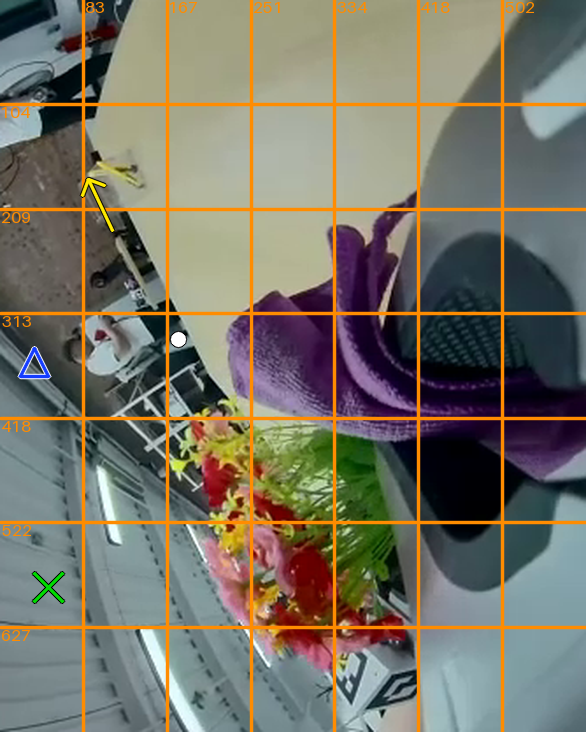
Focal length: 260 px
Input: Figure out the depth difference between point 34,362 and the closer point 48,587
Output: 4.9ft.
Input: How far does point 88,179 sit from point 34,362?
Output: 12.8ft.
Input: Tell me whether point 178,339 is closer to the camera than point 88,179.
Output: No.
